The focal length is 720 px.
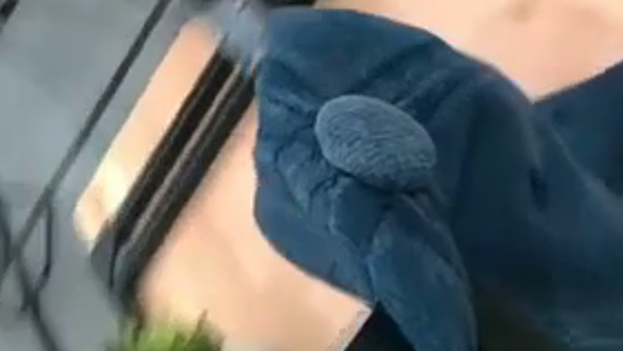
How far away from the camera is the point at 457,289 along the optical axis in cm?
9.2

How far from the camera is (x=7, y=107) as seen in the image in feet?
10.47

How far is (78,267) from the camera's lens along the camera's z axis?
2519mm

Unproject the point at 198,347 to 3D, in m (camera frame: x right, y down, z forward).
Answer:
(-0.083, 0.127, 0.541)

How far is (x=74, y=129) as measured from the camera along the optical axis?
2.75 m

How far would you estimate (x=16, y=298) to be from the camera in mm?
2751

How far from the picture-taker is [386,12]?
0.64 m

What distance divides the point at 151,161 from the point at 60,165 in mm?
2083

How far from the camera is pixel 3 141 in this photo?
314.5 centimetres

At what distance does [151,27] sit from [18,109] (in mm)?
901

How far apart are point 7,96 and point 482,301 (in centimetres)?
341.7

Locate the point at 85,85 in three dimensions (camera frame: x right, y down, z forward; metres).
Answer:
(-0.848, -0.340, 2.771)

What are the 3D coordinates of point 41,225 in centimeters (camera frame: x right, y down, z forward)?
(-100.6, 18.6, 276.3)

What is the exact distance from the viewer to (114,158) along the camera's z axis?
0.88 metres

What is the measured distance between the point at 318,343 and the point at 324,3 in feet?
1.06

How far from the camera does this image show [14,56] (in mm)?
3264
